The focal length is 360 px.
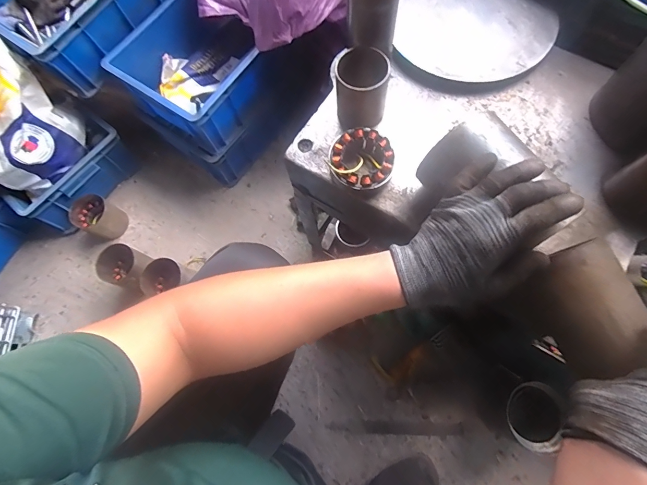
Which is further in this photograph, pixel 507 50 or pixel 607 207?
pixel 507 50

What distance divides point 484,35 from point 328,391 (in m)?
0.749

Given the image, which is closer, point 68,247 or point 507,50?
point 507,50

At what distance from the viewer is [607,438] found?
282 millimetres

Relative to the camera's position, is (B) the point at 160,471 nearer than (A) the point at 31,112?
Yes

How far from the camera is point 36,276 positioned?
963 mm

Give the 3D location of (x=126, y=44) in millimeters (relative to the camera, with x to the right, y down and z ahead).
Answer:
(-443, -447, 804)

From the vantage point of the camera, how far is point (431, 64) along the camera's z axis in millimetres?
516

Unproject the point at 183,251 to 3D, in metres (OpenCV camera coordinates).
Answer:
(-0.369, 0.022, 0.953)

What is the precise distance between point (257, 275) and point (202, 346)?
86 mm

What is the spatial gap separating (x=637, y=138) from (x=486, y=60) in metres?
0.222

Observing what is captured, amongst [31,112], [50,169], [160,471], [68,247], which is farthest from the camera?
[68,247]

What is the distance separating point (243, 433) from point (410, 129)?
0.480 m

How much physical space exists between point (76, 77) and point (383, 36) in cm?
72.0

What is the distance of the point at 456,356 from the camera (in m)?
0.791

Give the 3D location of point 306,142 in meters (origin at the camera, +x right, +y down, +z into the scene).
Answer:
(-0.025, -0.146, 0.519)

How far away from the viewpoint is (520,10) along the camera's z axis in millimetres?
542

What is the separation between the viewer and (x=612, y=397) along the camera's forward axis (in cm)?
29.8

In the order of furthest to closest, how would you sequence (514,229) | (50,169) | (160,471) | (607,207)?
(50,169) > (607,207) > (514,229) > (160,471)

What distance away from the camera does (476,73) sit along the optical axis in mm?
513

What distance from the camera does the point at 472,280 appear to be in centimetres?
33.8

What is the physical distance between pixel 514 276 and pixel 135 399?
1.149 feet

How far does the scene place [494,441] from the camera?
2.493 feet
